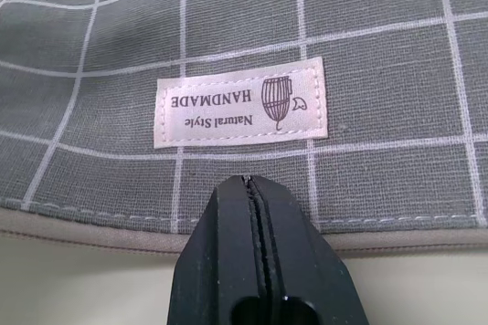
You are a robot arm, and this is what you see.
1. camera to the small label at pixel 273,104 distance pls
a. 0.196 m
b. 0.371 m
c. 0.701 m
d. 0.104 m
d
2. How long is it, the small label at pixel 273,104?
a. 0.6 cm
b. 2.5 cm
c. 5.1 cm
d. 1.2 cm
c
